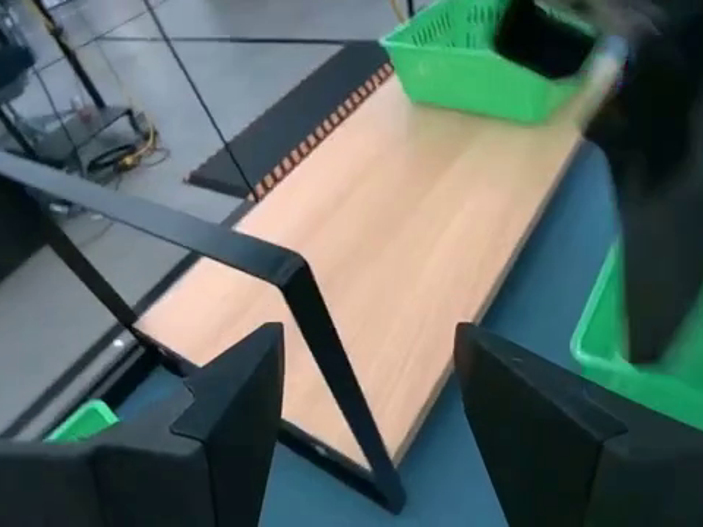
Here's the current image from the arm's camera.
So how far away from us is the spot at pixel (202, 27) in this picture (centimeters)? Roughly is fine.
Close to 404 centimeters.
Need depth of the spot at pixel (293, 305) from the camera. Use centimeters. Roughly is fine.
The depth is 12 centimeters.
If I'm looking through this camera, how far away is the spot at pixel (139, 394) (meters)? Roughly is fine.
0.33 meters or so.
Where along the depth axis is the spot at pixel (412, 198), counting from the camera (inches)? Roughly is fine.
About 13 inches.
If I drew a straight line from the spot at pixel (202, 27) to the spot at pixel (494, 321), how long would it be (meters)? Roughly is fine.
About 4.50 meters.
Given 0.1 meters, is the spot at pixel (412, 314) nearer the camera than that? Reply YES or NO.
NO
